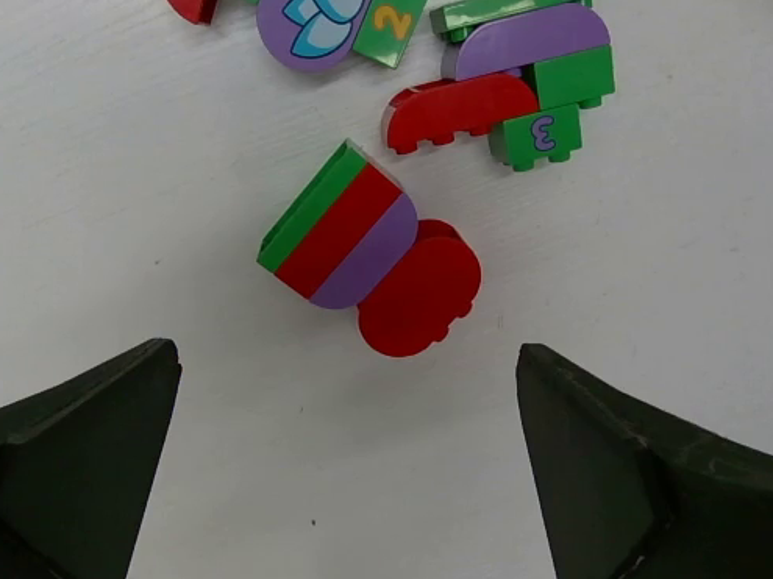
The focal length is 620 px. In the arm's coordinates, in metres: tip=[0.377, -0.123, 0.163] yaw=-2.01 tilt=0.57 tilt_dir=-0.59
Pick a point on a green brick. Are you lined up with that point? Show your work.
Green brick: at (397, 7)
Where the gripper would land: (329, 237)
Error right in the picture ≈ 0.027 m
Error up in the picture ≈ 0.090 m
Picture right, in the arm's axes = (cos(yaw), sin(yaw)) = (cos(-2.01), sin(-2.01)) = (-0.425, -0.905)
Picture up, in the arm's axes = (-sin(yaw), cos(yaw)) = (0.905, -0.425)
Move = error right × picture right + error up × picture up = 0.027 × (-0.425, -0.905) + 0.090 × (0.905, -0.425) = (0.070, -0.063) m
New position = tip + move = (0.377, -0.123) + (0.070, -0.063) = (0.447, -0.186) m
Distance to move = √(0.070² + (-0.063)²) = 0.094 m
Lined up (within 0.02 m)? 0.094 ≥ 0.02, so no
